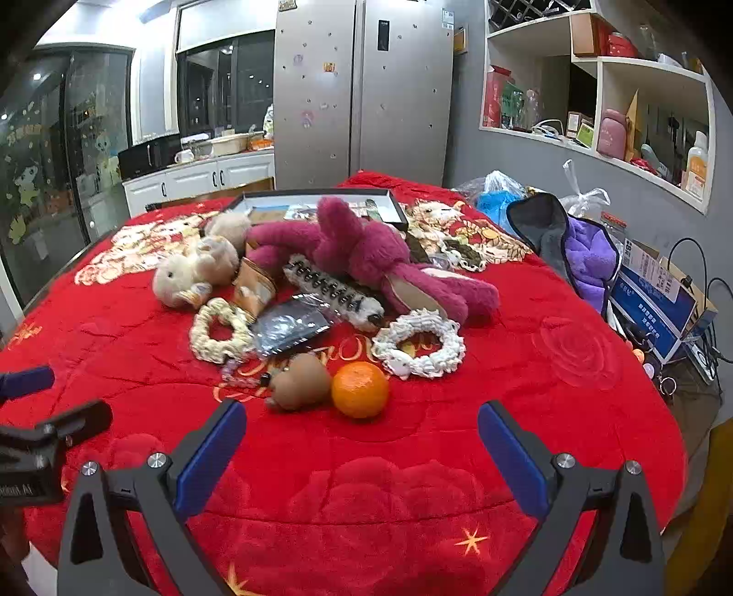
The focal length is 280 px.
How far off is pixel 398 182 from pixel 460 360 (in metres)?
0.60

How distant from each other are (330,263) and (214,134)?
7.692 feet

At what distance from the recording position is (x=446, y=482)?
0.14 meters

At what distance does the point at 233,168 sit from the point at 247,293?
1.78 m

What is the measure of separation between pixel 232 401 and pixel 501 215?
0.51 metres

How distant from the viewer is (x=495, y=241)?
417mm

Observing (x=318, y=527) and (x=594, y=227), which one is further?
(x=594, y=227)

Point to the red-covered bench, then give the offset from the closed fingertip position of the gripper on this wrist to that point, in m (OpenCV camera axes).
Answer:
[458, 482], offset (0.060, 0.065, 0.015)

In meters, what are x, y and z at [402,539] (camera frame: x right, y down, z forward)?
(0.023, 0.123, 0.118)

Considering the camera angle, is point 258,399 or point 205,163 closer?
point 258,399

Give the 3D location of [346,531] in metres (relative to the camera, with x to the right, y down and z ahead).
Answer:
(-0.008, 0.118, 0.122)

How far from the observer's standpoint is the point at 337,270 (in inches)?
10.48

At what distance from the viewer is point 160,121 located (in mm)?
1447

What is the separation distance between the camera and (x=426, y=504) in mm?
134

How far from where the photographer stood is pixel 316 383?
0.18 m

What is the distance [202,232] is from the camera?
36.0cm

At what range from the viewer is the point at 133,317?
0.26 metres

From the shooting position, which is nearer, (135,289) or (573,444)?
(573,444)
